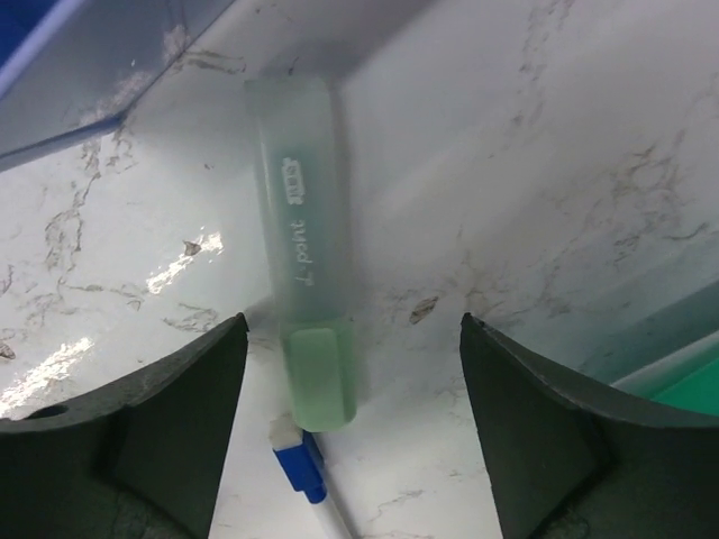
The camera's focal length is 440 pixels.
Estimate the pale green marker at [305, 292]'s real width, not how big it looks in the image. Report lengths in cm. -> 2.6 cm
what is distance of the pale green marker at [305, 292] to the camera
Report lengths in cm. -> 14.2 cm
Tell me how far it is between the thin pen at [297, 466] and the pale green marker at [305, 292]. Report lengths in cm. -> 7.2 cm
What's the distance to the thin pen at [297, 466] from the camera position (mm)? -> 166 mm
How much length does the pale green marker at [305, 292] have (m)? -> 0.119 m
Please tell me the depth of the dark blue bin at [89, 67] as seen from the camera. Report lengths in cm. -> 7.4 cm
